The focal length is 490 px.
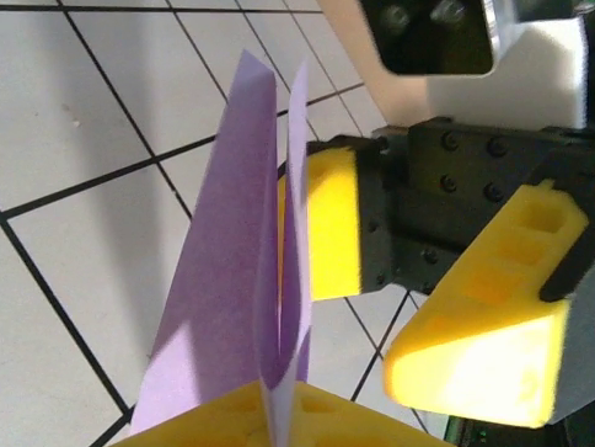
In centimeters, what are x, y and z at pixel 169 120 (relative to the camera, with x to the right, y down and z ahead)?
(-8.1, -6.5, 30.1)

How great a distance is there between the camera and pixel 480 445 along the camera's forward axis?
41.7 cm

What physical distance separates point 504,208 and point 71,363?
0.172m

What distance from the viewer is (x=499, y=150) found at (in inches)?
6.21

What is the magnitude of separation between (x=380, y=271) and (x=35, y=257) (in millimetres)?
144

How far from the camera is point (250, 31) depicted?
0.435 metres

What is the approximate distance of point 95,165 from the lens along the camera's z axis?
243mm

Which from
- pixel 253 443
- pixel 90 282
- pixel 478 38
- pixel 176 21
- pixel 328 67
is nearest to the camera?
pixel 253 443

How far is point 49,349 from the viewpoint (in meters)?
0.189

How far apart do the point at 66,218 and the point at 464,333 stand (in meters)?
0.183

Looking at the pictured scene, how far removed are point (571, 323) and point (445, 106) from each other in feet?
0.300

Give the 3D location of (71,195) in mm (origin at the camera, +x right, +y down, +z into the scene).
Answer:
(-108, -14, 225)

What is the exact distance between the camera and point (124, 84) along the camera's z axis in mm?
282

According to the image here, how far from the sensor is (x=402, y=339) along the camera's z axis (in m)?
0.112

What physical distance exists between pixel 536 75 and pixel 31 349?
0.203 meters

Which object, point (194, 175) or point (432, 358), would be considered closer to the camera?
point (432, 358)

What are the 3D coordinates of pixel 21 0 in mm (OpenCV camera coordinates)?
(-146, -118, 248)

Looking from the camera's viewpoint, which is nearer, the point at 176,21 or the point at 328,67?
the point at 176,21

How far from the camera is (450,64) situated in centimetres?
14.8

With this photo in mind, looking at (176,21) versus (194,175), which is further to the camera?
(176,21)

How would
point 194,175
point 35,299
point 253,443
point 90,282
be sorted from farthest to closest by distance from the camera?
point 194,175, point 90,282, point 35,299, point 253,443

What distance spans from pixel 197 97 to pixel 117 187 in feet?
0.367

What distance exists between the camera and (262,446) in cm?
6.7
